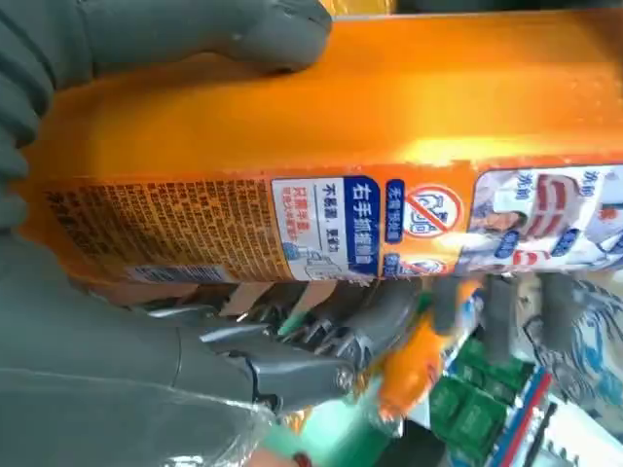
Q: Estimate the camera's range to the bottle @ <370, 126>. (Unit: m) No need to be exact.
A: 0.10
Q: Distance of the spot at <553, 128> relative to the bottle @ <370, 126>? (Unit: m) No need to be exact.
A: 0.04
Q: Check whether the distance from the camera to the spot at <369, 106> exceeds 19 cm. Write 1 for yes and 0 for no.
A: 0
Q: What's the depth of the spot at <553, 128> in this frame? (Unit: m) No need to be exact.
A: 0.10
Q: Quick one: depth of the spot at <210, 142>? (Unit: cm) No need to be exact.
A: 10
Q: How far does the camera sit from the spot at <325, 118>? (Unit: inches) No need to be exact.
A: 4
